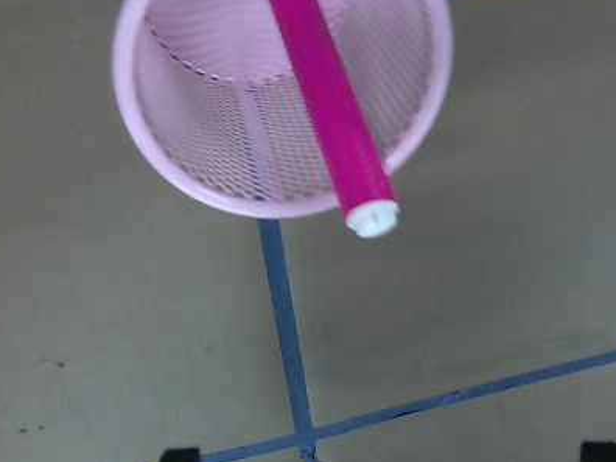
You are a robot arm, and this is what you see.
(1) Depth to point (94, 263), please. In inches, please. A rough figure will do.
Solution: Approximately 13 in.
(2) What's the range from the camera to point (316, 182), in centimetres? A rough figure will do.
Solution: 22 cm, roughly.
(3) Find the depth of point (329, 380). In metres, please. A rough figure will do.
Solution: Roughly 0.40 m from the viewpoint.
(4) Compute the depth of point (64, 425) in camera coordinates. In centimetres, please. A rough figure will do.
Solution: It's about 38 cm away.
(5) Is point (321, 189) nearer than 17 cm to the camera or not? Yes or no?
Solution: no
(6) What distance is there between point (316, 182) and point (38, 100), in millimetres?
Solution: Roughly 127 mm in a straight line.
